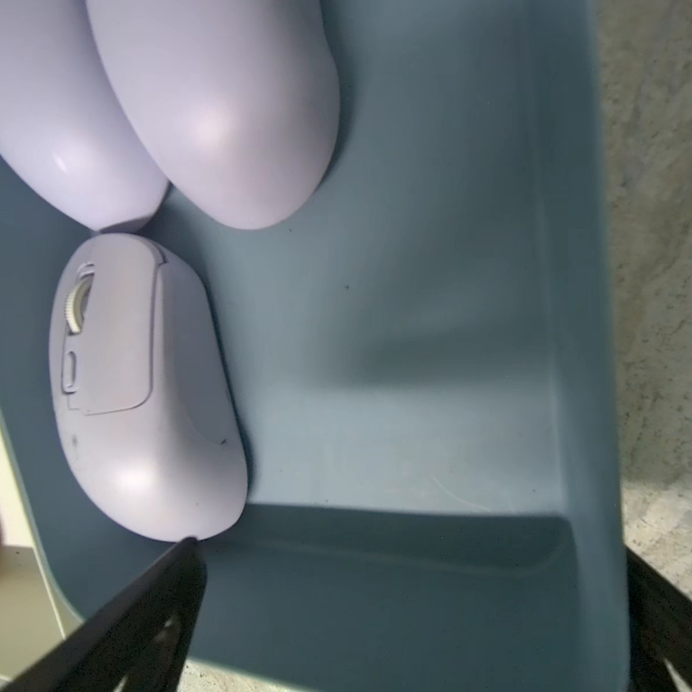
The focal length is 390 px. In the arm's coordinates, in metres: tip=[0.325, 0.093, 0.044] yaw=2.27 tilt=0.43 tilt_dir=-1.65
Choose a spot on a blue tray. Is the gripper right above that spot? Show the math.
Blue tray: at (420, 560)
Spot straight below the gripper: (429, 481)
Offset right in the picture ≈ -0.002 m
Offset up in the picture ≈ -0.027 m
Picture right, in the arm's axes = (cos(yaw), sin(yaw)) = (cos(2.27), sin(2.27)) = (-0.644, 0.765)
Picture up, in the arm's axes = (-sin(yaw), cos(yaw)) = (-0.765, -0.644)
Move = offset right * picture right + offset up * picture up = -0.002 * (-0.644, 0.765) + (-0.027) * (-0.765, -0.644) = (0.022, 0.016) m
Target = tip + move = (0.325, 0.093) + (0.022, 0.016) = (0.347, 0.109) m
Length of the move = sqrt(0.022^2 + 0.016^2) = 0.027 m
Lined up (within 0.02 m)? 0.027 >= 0.02, so no
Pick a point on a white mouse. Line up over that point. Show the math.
White mouse: at (147, 426)
Spot straight below the gripper: (429, 481)
Offset right in the picture ≈ -0.086 m
Offset up in the picture ≈ 0.019 m
Picture right, in the arm's axes = (cos(yaw), sin(yaw)) = (cos(2.27), sin(2.27)) = (-0.644, 0.765)
Picture up, in the arm's axes = (-sin(yaw), cos(yaw)) = (-0.765, -0.644)
Move = offset right * picture right + offset up * picture up = -0.086 * (-0.644, 0.765) + 0.019 * (-0.765, -0.644) = (0.041, -0.078) m
Target = tip + move = (0.325, 0.093) + (0.041, -0.078) = (0.366, 0.015) m
Length of the move = sqrt(0.041^2 + (-0.078)^2) = 0.088 m
Lined up to begin with (within 0.02 m)? 0.088 >= 0.02, so no
